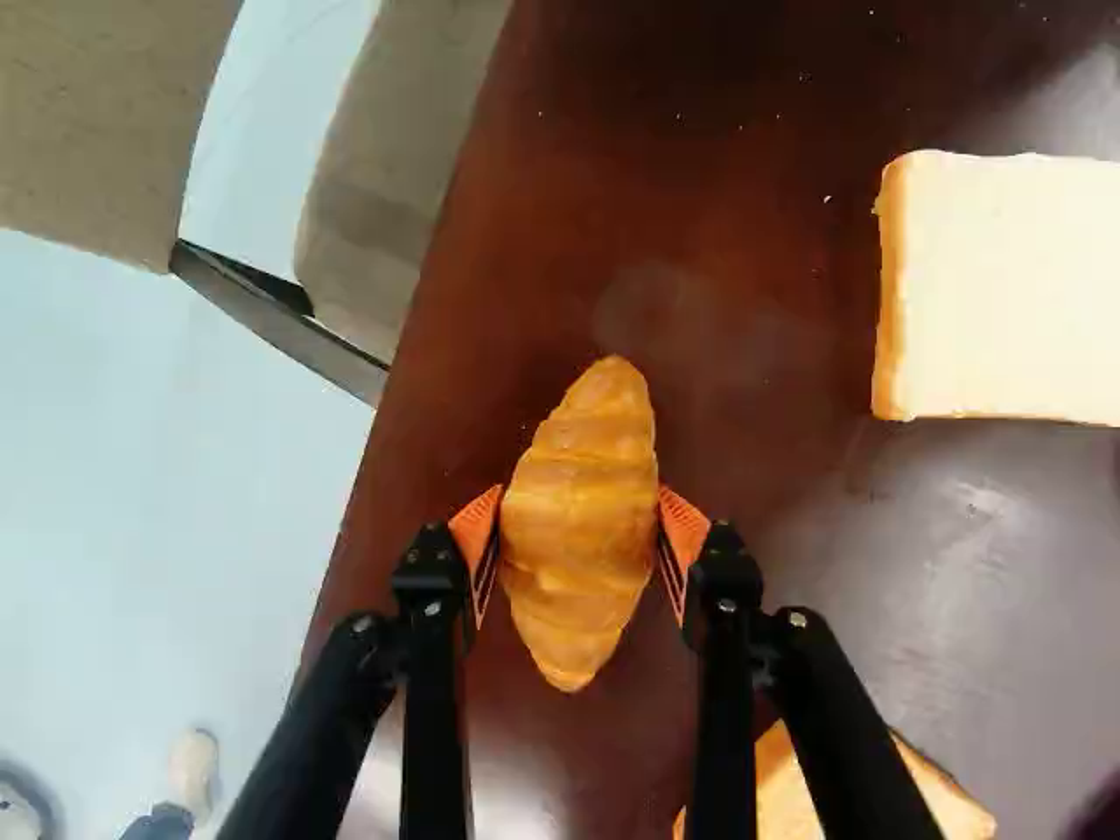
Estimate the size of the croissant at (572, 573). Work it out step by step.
True size ≈ 13.5 cm
Opposite edges: (565, 690), (587, 369)
Apparent size = √((587 − 565)² + (690 − 369)²) = 322 px
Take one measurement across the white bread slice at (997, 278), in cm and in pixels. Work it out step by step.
True size ≈ 10.7 cm
Opposite edges: (995, 415), (1000, 158)
Apparent size = √((1000 − 995)² + (415 − 158)²) = 257 px
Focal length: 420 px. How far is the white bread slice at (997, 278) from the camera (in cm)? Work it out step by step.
Depth = focal length × true size / apparent size = 420 × 10.7 / 257 = 17.5 cm
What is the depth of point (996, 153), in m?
0.182
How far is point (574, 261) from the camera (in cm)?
19.0
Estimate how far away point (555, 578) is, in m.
0.155
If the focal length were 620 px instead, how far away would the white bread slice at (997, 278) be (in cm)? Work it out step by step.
Depth = focal length × true size / apparent size = 620 × 10.7 / 257 = 25.8 cm
